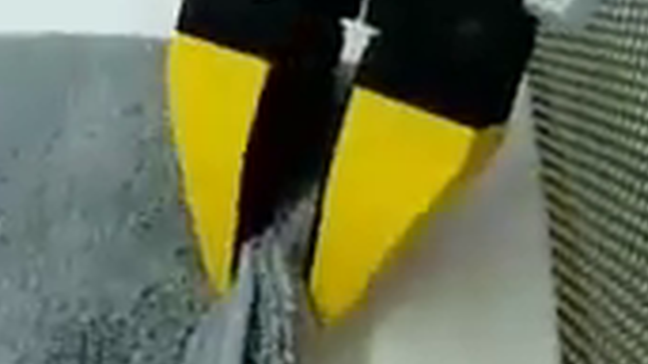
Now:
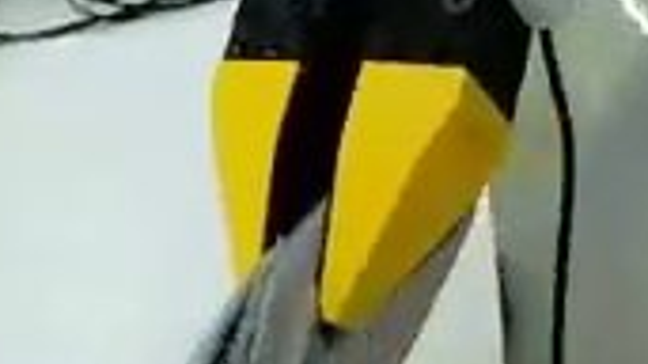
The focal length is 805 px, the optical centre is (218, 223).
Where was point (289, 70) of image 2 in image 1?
moved
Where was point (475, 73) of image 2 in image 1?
moved
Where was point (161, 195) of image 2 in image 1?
out of view
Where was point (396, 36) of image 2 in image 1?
moved
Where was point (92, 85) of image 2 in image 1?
out of view
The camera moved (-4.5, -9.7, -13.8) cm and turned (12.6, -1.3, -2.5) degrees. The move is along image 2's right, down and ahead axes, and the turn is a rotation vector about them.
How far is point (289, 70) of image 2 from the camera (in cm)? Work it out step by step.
In image 1: it moved, so can't triangulate
Depth by eye ≈ 15.3 cm
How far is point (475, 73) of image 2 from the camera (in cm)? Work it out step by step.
In image 1: it moved, so can't triangulate
Depth by eye ≈ 13.2 cm
